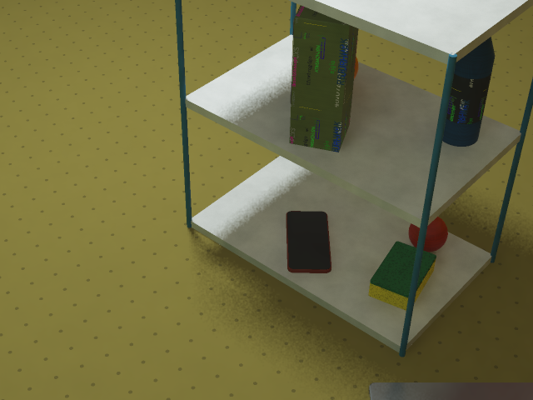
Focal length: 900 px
Need to know if the box at 321,80 is further from the camera than the surface at 255,156. (Y/N) Answer: N
Need to know if the surface at 440,186 is further from the camera than the surface at 382,220. (Y/N) Answer: N
Distance from the phone at 308,242 to the sponge at 399,275? In feet, please. Answer: 0.6 feet
I'd like to know the distance between the surface at 391,117 and the surface at 440,186. In feet, please. Answer: 0.6 feet
From where the camera stands, is the surface at 391,117 or the surface at 346,209 closer? Answer: the surface at 391,117
the camera and the sponge at 399,275 less than 8.4 feet apart? (Y/N) Answer: Y
Tell me how far it is between the surface at 360,284 and the box at 321,80. In feet, please. Answer: 1.2 feet
Please report the distance between the lens and the phone at 308,242. In feet, please. Answer: 5.0 feet
